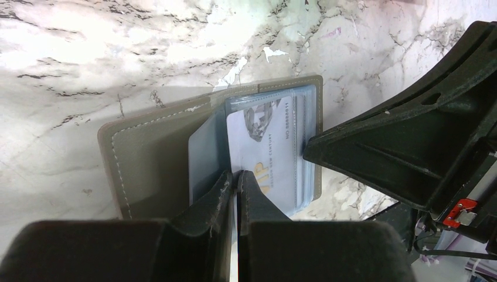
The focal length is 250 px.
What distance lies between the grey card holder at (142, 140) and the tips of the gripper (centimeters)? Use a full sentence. The grey card holder at (142, 140) lies roughly 5.6 cm from the fingertips.
